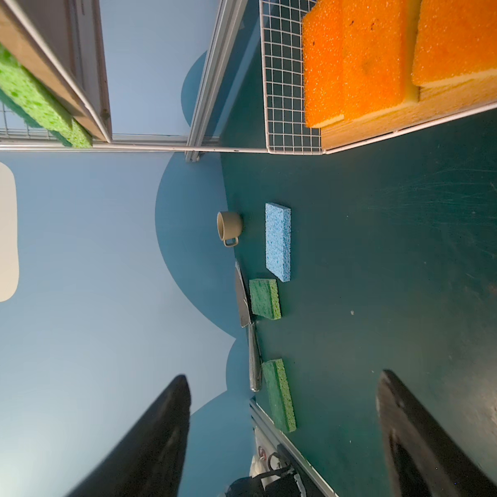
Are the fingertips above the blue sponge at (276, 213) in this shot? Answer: no
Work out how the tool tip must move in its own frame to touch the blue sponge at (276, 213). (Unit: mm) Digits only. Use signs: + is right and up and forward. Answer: [-2, -96, 381]
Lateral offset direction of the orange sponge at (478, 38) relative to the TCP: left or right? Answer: right
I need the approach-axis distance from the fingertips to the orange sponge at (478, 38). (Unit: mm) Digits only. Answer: 131
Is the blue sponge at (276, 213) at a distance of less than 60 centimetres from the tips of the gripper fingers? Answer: yes
